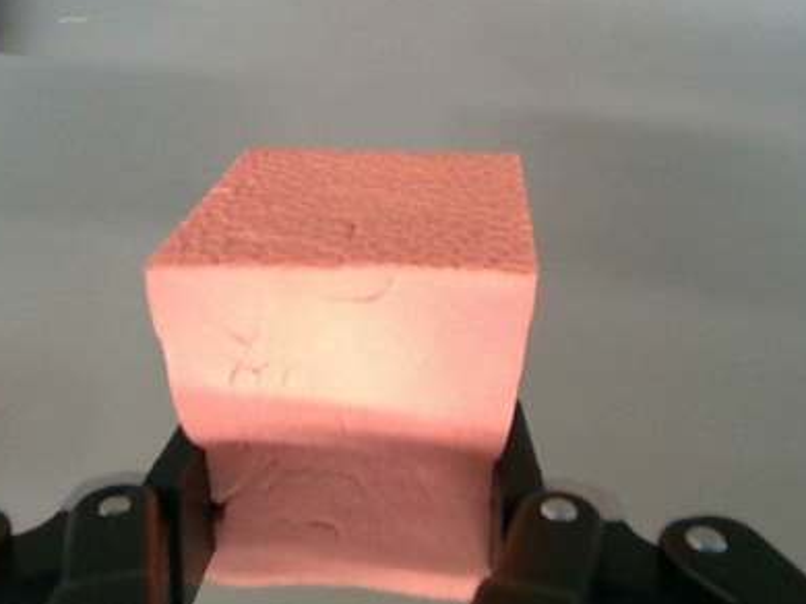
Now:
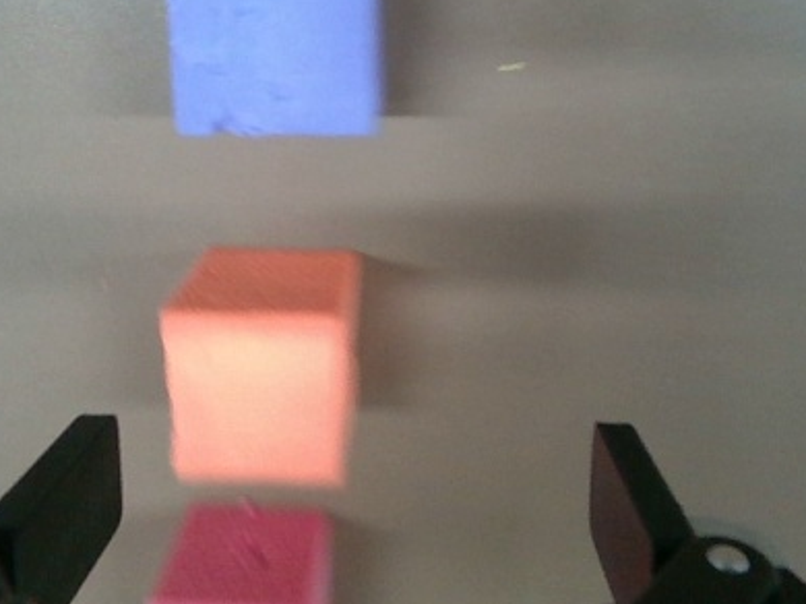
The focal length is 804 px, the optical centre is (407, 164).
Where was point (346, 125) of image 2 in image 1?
out of view
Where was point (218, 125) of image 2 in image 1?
out of view
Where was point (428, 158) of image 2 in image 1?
[8, 89]
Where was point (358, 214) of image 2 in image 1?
out of view
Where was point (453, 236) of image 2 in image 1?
[30, 158]
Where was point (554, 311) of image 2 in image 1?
[115, 231]
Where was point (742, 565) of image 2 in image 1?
on the gripper
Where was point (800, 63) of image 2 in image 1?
[311, 39]
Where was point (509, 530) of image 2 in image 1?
[85, 420]
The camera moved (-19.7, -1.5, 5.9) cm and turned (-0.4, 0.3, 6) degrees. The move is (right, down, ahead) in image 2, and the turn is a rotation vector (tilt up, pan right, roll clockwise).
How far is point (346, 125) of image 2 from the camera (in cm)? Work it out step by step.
Match in image 1: out of view, so can't triangulate
Estimated depth: about 24.6 cm
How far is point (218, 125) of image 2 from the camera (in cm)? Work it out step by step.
Match in image 1: out of view, so can't triangulate
Estimated depth: about 24.7 cm
